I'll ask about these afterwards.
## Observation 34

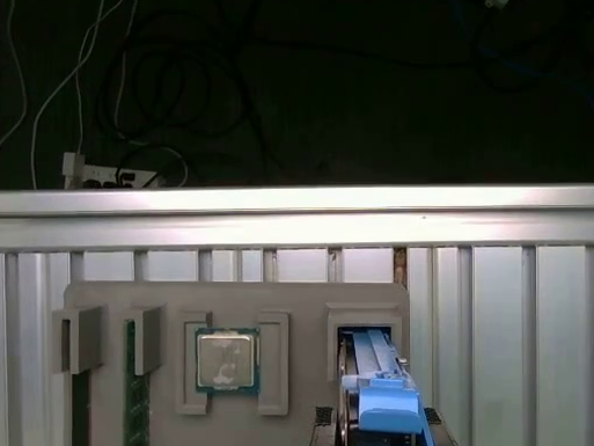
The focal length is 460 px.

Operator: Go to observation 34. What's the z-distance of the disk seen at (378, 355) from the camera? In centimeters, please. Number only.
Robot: 18.8
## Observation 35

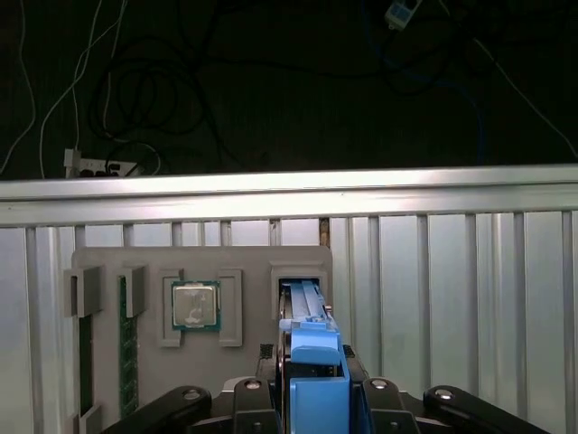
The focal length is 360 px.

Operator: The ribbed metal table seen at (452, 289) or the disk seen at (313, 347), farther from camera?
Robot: ribbed metal table
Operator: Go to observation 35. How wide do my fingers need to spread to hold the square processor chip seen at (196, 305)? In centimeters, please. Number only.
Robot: 3.4
